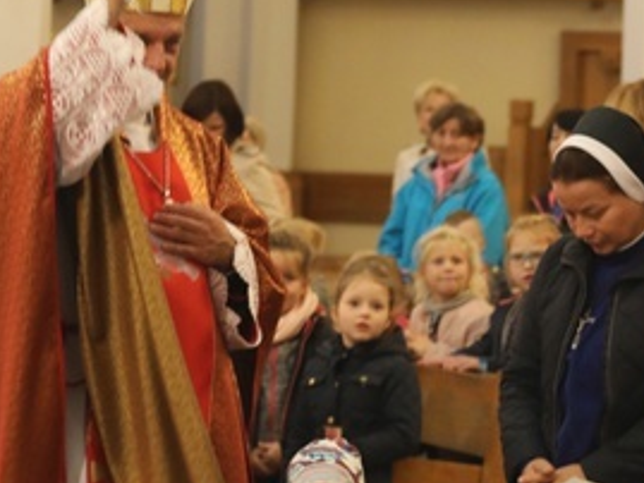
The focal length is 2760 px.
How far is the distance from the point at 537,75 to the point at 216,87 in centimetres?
1060

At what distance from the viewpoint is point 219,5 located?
2103cm

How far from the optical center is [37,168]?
19.0 feet

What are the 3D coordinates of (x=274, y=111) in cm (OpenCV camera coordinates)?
(-36, -100, 2117)

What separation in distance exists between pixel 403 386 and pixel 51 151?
269 cm

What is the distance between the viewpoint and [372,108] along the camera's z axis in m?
21.6

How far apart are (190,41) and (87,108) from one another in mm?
15660

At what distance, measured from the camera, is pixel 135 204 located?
597 centimetres

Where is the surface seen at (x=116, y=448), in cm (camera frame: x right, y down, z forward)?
(-44, 44, 589)

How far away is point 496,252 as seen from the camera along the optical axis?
11.1 m

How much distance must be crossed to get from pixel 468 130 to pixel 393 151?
424 inches

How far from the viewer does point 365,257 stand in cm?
832

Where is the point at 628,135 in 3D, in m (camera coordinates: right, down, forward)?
(0.62, -0.22, 5.60)

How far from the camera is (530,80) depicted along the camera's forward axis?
21278mm

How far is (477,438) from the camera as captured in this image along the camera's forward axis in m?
8.80

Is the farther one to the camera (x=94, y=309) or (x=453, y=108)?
(x=453, y=108)

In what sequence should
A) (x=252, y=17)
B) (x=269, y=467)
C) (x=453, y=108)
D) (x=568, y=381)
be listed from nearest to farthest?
(x=568, y=381) → (x=269, y=467) → (x=453, y=108) → (x=252, y=17)

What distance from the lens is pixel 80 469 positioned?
5.94 m

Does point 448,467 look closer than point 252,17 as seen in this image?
Yes

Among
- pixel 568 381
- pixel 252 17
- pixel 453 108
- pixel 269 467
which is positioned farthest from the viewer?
pixel 252 17

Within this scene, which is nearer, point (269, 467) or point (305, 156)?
point (269, 467)

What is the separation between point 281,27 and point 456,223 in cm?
1139

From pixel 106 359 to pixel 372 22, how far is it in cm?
1588
